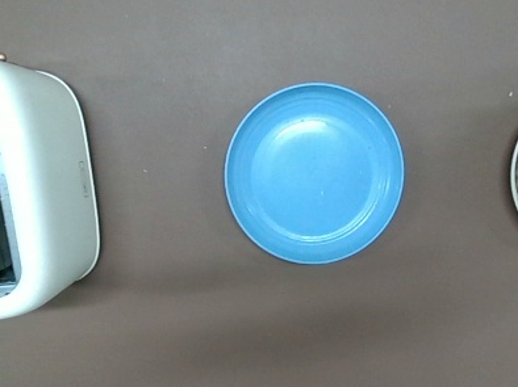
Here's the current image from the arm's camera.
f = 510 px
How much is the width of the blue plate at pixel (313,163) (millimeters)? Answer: 198
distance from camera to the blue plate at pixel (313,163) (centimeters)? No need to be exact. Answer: 58
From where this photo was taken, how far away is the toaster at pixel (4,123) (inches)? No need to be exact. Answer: 16
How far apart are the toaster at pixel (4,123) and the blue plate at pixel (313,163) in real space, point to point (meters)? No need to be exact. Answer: 0.31
